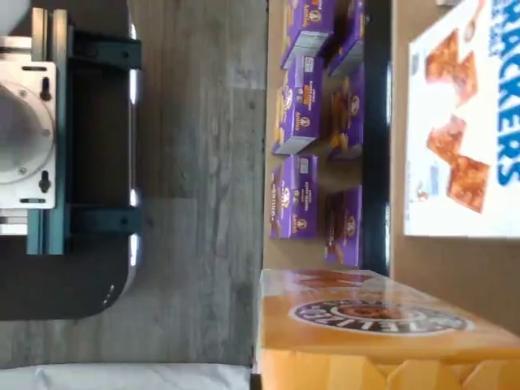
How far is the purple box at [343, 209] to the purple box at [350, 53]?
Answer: 11.4 in
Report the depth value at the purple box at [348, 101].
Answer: 36.0 in
